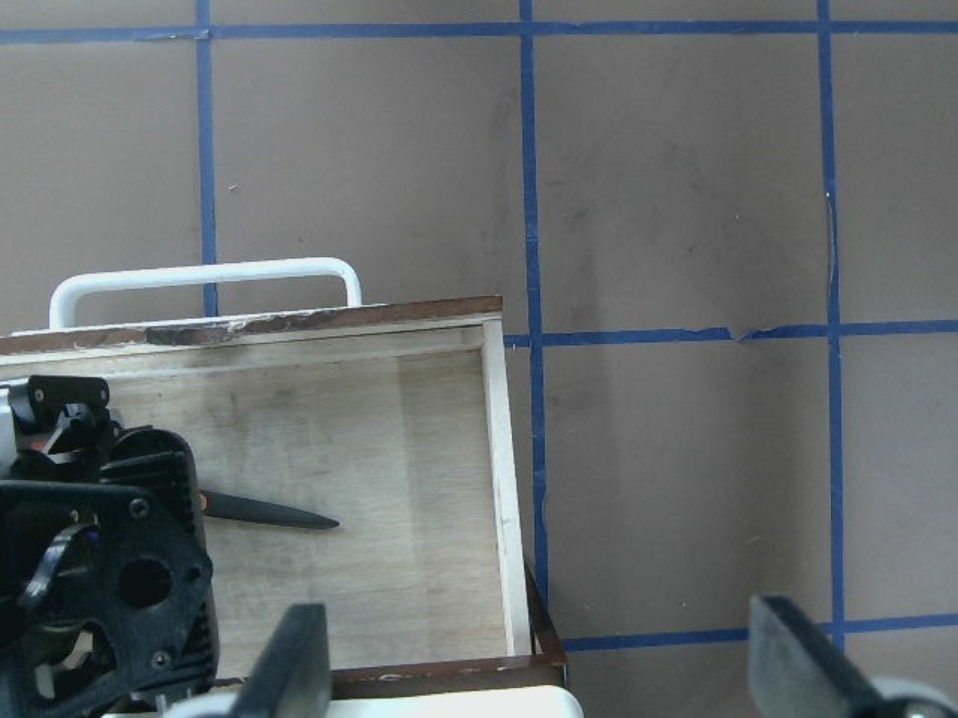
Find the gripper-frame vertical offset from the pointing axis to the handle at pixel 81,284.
7.6 cm up
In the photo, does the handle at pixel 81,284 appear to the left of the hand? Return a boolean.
true
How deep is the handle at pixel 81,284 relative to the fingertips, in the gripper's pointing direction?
approximately 21.9 cm
